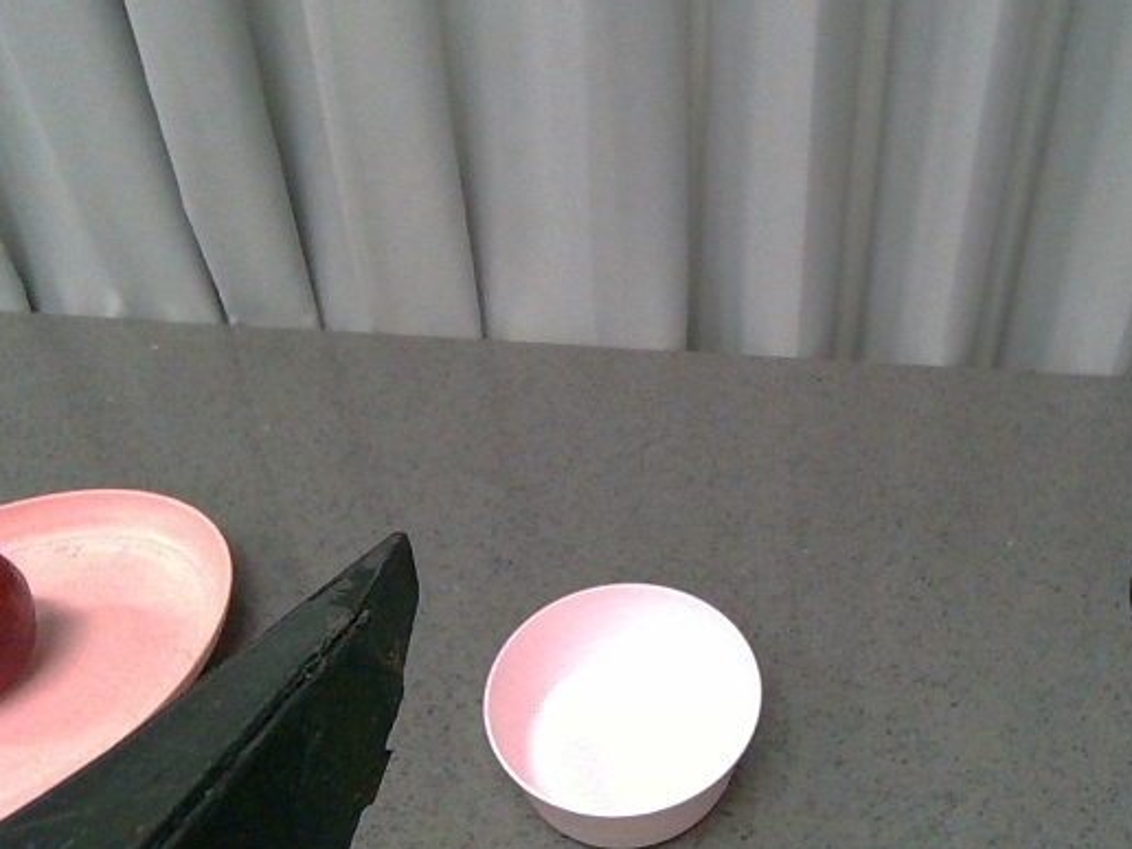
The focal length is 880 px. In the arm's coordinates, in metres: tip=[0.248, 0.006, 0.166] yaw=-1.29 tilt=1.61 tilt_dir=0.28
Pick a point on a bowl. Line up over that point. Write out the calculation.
Bowl: pixel (624, 711)
Spot straight below the gripper: below the image
Gap right in the image ~ -0.047 m
Gap up in the image ~ 0.217 m
Image right, in the arm's axes = (cos(yaw), sin(yaw)) = (cos(-1.29), sin(-1.29)) = (0.277, -0.961)
Image up, in the arm's axes = (-sin(yaw), cos(yaw)) = (0.961, 0.277)
Move = gap right * image right + gap up * image up = -0.047 * (0.277, -0.961) + 0.217 * (0.961, 0.277) = (0.196, 0.105) m
Goal = tip + move = (0.248, 0.006) + (0.196, 0.105) = (0.444, 0.111) m
Distance to move = sqrt(0.196**2 + 0.105**2) = 0.222 m
Lined up before the move (within 0.02 m)? 0.222 >= 0.02, so no
